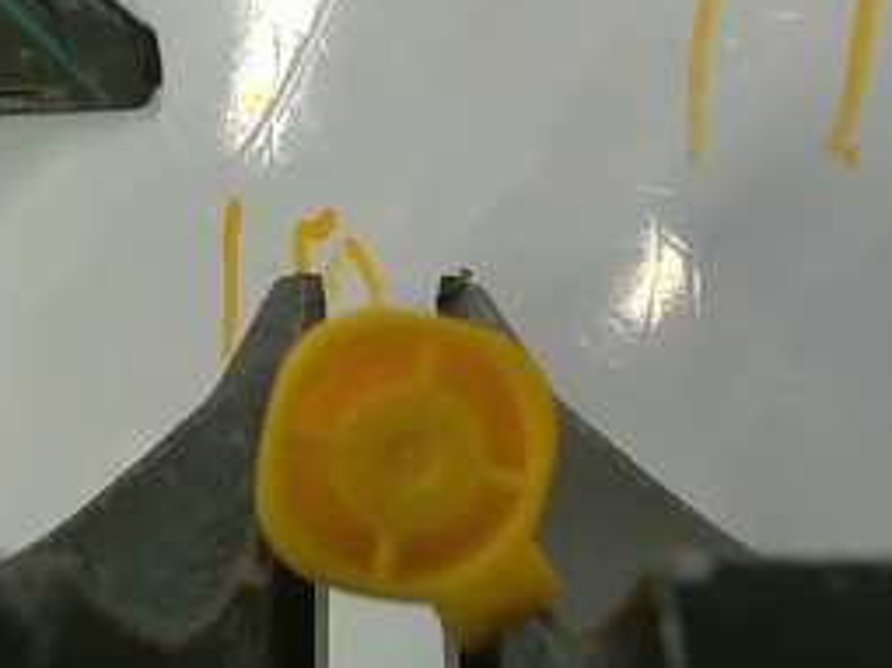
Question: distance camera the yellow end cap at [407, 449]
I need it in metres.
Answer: 0.081 m

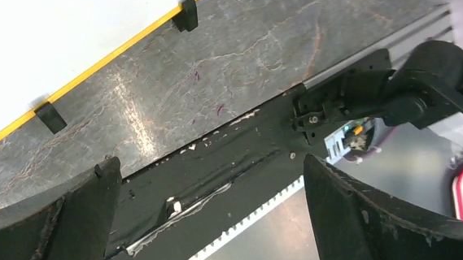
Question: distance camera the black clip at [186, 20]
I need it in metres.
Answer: 0.294 m

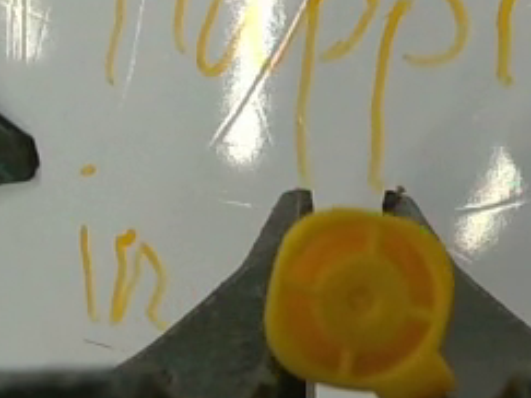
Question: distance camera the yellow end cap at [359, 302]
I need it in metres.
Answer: 0.081 m

